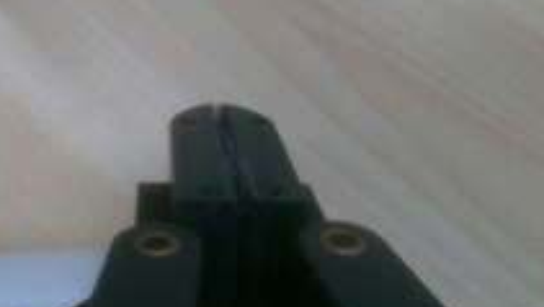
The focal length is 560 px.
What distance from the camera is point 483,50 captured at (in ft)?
0.50

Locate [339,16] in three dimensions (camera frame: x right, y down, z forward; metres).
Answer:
(0.017, -0.036, 0.149)

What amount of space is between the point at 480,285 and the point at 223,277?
0.245 ft

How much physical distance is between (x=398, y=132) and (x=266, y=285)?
0.07 metres

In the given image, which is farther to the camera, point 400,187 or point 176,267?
point 400,187

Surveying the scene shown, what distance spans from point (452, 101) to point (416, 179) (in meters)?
0.02

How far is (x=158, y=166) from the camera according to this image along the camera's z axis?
12.7 centimetres

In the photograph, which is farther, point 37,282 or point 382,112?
point 382,112

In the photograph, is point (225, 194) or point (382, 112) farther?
point (382, 112)

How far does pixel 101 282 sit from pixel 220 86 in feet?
0.26

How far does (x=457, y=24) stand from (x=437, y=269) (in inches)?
2.53

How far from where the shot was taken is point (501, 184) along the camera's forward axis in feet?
0.47

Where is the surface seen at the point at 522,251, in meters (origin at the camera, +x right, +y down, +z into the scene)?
(0.054, 0.021, 0.137)

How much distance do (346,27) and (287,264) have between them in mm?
87

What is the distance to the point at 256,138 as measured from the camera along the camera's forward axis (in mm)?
93

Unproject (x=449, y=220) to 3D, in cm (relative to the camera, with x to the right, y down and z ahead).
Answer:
(3.9, 1.5, 13.6)

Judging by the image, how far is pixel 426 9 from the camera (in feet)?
0.51

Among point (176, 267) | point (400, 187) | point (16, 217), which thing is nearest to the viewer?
point (176, 267)

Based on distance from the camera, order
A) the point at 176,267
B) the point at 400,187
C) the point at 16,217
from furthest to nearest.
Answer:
the point at 400,187 → the point at 16,217 → the point at 176,267

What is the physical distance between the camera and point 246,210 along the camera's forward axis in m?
0.08

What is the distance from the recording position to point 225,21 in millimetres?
143

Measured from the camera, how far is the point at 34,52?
0.426 ft

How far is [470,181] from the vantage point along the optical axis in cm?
14.0
